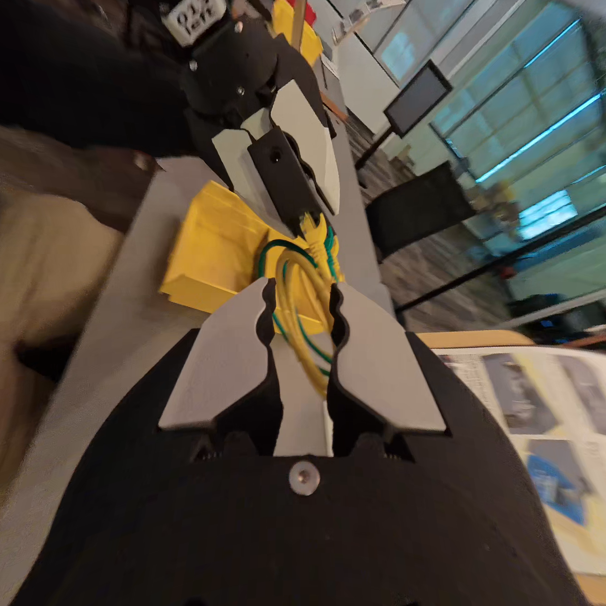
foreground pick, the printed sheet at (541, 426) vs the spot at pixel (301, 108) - the spot at pixel (301, 108)
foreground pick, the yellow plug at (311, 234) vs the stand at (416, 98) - the yellow plug
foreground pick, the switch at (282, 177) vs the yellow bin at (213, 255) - the switch
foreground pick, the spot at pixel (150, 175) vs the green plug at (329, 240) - the green plug at (329, 240)
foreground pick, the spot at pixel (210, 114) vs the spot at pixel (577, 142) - the spot at pixel (210, 114)
